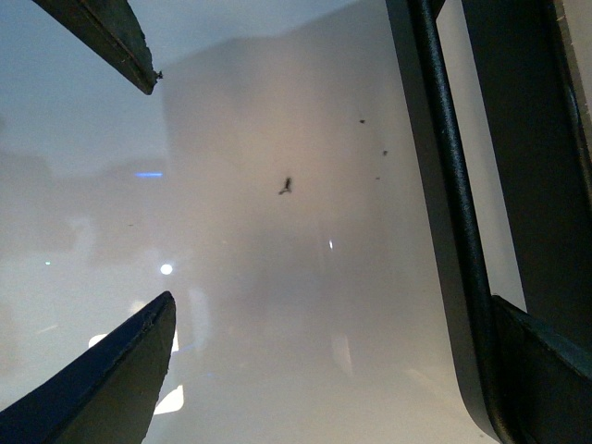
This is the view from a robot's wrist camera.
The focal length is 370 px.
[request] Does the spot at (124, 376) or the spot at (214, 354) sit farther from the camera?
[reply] the spot at (214, 354)
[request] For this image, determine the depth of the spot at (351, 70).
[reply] 25.7 centimetres
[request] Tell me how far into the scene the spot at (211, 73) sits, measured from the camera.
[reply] 24.4 centimetres
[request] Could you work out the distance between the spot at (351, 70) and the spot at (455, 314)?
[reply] 20.6 centimetres
